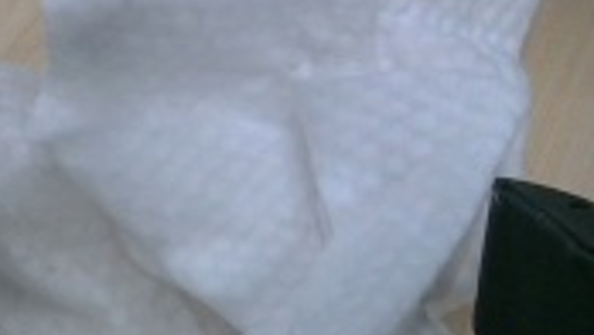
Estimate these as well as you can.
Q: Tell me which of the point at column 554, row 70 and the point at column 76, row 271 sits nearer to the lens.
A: the point at column 76, row 271
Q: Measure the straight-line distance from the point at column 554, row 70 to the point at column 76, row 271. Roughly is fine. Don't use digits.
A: twelve centimetres
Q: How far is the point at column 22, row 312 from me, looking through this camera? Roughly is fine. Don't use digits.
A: nine centimetres
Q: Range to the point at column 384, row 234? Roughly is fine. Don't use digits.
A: nine centimetres
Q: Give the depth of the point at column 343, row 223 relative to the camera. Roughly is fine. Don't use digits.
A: nine centimetres
